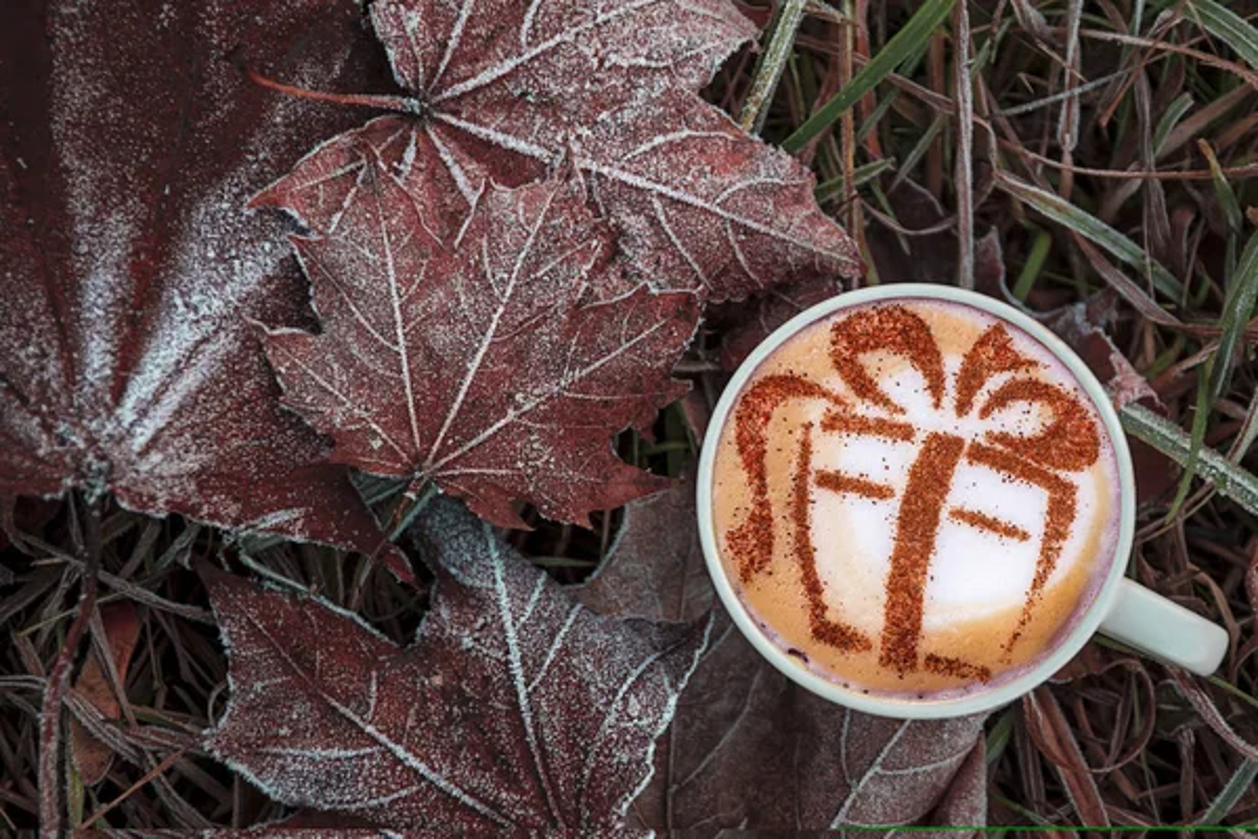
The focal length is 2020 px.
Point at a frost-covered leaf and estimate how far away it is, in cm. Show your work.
Location: (451, 697)
Opposite edges: (233, 693), (674, 705)
Size in the image = √((674 - 233)² + (705 - 693)²) = 441 px
Real size ≈ 9.3 cm
Distance = focal length × real size / size in the image = 2020 × 9.3 / 441 = 42.6 cm
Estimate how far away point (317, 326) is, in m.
0.428
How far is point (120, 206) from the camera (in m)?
0.412
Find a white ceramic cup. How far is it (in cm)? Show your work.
Location: (1108, 607)
Opposite edges: (718, 410), (1217, 665)
Size in the image = √((1217 - 718)² + (665 - 410)²) = 560 px
Real size ≈ 11.8 cm
Distance = focal length × real size / size in the image = 2020 × 11.8 / 560 = 42.6 cm
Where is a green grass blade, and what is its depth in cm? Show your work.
Location: (1091, 231)
Opposite edges: (996, 173), (1183, 288)
Size in the image = √((1183 - 996)² + (288 - 173)²) = 220 px
Real size ≈ 5.1 cm
Distance = focal length × real size / size in the image = 2020 × 5.1 / 220 = 46.8 cm
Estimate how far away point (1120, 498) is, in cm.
42.7
